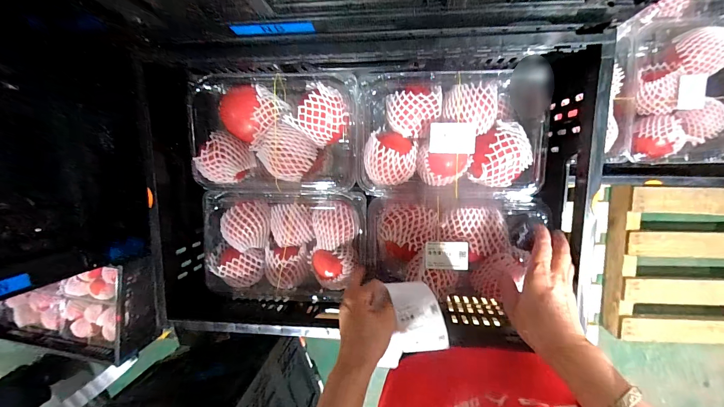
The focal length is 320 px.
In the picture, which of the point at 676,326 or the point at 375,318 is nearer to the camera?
the point at 375,318

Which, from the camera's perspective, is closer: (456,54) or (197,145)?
(456,54)

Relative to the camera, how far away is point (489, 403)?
0.44 m

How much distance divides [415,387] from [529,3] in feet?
1.88

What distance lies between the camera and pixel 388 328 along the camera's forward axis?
0.38 meters

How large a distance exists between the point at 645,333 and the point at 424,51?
1217 mm

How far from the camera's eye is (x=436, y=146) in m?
0.45

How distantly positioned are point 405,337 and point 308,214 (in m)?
0.24

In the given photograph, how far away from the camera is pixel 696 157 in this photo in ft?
2.05

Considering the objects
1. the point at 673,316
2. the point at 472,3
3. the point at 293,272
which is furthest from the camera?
the point at 673,316

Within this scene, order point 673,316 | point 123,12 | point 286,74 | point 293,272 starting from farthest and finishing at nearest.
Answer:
point 673,316
point 293,272
point 286,74
point 123,12

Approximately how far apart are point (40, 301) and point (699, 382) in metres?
2.52

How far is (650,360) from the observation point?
3.696 feet

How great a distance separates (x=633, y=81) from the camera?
0.63 m

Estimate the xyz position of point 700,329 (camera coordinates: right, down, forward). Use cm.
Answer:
(109.6, 41.0, 103.8)

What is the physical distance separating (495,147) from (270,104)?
34.0cm

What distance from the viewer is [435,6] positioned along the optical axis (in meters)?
0.34

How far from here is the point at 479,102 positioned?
0.45 m

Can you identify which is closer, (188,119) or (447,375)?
(188,119)

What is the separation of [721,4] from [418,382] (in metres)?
0.88

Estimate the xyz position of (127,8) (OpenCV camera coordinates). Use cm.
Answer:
(-26.9, -22.4, 36.7)

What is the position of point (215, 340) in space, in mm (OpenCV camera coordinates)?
(-569, 535, 1248)

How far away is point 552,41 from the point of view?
38.1cm
